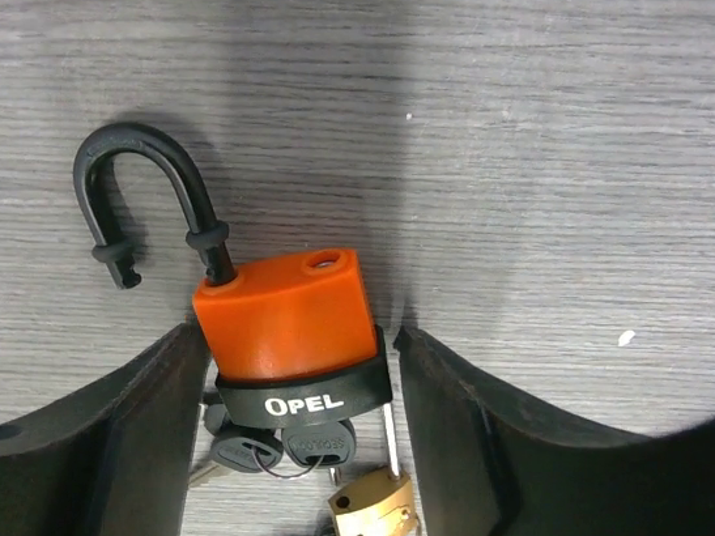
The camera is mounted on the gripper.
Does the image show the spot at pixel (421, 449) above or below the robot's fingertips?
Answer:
below
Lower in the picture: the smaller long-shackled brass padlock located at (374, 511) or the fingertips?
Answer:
the smaller long-shackled brass padlock located at (374, 511)
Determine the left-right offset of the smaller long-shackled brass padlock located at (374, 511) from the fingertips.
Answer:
24 millimeters right
